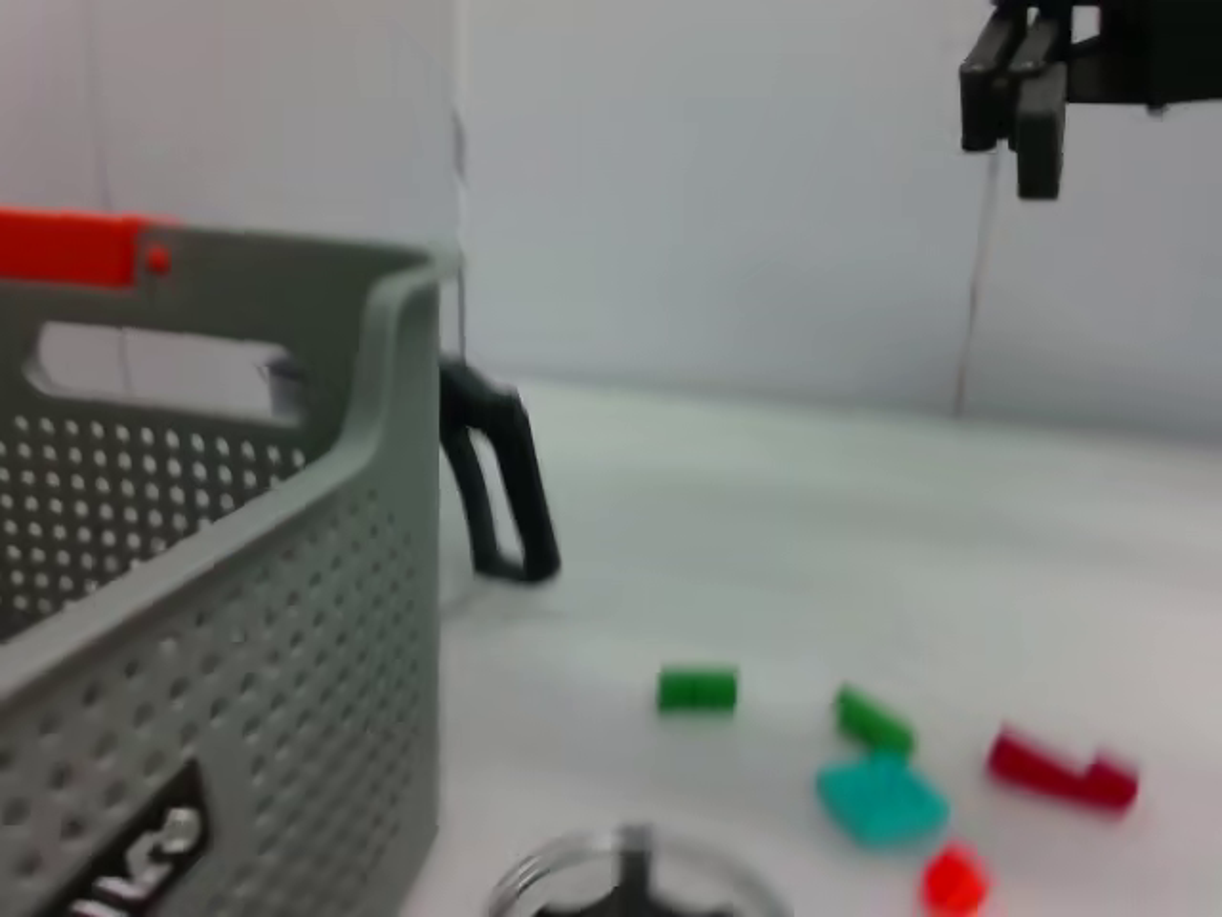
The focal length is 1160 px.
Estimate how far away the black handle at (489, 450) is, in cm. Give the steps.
Real size ≈ 9.9 cm
Edges: (471, 369), (519, 581)
Apparent size = sqrt((519 - 471)^2 + (581 - 369)^2) = 217 px
Depth = focal length * real size / apparent size = 1160 * 9.9 / 217 = 52.9 cm
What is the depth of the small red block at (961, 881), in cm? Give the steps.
Real size ≈ 1.8 cm
Edges: (923, 881), (986, 881)
Apparent size = 986 - 923 = 63 px
Depth = focal length * real size / apparent size = 1160 * 1.8 / 63 = 33.1 cm
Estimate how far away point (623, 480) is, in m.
0.71
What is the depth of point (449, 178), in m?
0.89
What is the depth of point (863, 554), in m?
0.61
